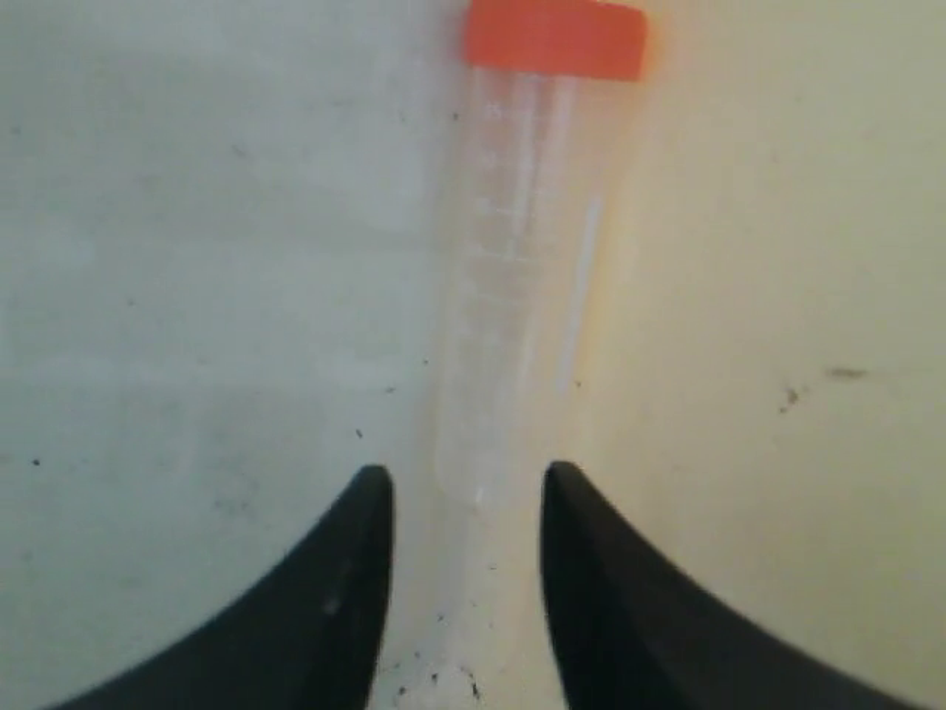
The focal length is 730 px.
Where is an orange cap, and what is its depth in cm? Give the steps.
Pixel: (577, 37)
Endpoints: (466, 27), (643, 43)
Size in pixels = √((643 - 466)² + (43 - 27)²) = 178 px
Actual size ≈ 3.4 cm
Distance = focal length · actual size / size in pixels = 730 · 3.4 / 178 = 13.9 cm
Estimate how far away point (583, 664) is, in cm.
8.6
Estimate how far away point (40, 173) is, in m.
0.13
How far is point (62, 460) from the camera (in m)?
0.15
